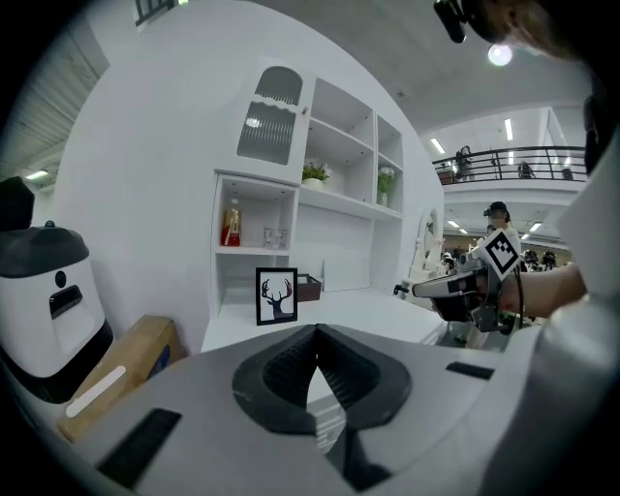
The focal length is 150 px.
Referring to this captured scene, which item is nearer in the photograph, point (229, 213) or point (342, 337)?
point (342, 337)

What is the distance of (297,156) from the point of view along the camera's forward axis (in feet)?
1.595

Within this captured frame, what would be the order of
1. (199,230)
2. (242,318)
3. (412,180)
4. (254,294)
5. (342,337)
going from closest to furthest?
(342,337), (242,318), (199,230), (254,294), (412,180)

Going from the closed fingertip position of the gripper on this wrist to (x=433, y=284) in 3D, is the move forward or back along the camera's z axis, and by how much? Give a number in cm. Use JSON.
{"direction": "forward", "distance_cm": 8.3}

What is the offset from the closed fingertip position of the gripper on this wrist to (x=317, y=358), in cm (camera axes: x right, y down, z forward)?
(-0.4, 3.0, -1.3)

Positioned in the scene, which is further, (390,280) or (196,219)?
(390,280)

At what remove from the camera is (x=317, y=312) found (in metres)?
0.613

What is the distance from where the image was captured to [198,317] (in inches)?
22.24

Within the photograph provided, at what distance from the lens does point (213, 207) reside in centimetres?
40.6

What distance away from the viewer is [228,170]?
15.61 inches

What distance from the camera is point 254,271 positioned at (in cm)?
71.4

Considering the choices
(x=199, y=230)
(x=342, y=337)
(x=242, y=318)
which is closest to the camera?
(x=342, y=337)

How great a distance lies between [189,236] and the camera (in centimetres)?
53.2

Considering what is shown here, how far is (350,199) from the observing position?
0.628 metres

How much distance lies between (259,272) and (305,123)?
0.605 m

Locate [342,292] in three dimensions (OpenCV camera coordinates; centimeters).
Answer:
(18.9, 26.2, 89.1)

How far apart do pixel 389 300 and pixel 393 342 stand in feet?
2.889

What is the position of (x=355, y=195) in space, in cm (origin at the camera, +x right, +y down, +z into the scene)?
(24.8, -32.2, 80.2)

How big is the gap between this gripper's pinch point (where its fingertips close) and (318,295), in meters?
0.649

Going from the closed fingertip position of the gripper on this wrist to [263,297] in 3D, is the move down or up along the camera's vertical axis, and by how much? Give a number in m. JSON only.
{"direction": "down", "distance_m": 0.111}

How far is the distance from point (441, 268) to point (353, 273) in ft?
3.700

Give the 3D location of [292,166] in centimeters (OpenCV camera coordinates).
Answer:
(-7.3, -30.5, 48.2)

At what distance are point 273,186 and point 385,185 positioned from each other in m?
0.690

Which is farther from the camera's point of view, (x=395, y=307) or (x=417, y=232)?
(x=417, y=232)

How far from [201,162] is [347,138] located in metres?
0.696

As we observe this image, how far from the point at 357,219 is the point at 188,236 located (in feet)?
3.228

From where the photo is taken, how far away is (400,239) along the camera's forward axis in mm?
841
